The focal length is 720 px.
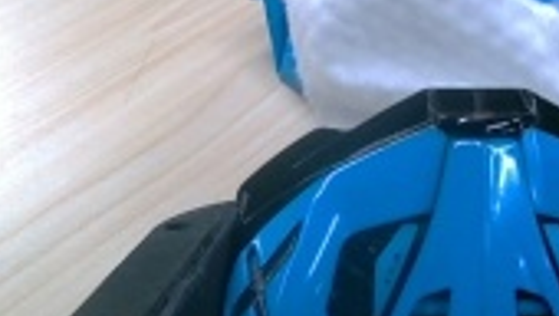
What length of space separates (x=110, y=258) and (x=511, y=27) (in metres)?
0.18

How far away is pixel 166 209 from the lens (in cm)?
27.3

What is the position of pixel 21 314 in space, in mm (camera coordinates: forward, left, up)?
(241, 80, -50)

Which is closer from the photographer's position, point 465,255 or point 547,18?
point 465,255

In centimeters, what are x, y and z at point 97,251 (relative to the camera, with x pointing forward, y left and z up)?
(25.9, 6.1, -3.3)

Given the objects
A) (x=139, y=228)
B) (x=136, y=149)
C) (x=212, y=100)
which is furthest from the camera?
(x=212, y=100)

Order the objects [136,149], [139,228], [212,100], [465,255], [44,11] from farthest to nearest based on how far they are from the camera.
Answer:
[44,11] → [212,100] → [136,149] → [139,228] → [465,255]

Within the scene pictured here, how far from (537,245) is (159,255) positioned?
4.3 cm

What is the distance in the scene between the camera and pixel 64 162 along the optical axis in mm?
288

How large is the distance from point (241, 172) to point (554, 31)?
0.18 meters

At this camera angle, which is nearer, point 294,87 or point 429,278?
point 429,278

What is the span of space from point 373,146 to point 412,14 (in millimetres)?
47

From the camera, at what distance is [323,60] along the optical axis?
13.2 cm

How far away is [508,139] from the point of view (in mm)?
78

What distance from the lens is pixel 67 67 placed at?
32.9cm

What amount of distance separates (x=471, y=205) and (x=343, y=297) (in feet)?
0.06

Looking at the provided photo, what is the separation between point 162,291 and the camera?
76 millimetres

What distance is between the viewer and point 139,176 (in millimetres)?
284

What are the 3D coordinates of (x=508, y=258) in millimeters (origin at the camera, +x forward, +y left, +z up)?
(73, -24, -11)

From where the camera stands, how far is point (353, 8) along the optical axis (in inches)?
4.95

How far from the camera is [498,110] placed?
0.08 metres

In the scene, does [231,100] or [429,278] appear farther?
[231,100]

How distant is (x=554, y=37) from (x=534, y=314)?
6.0cm
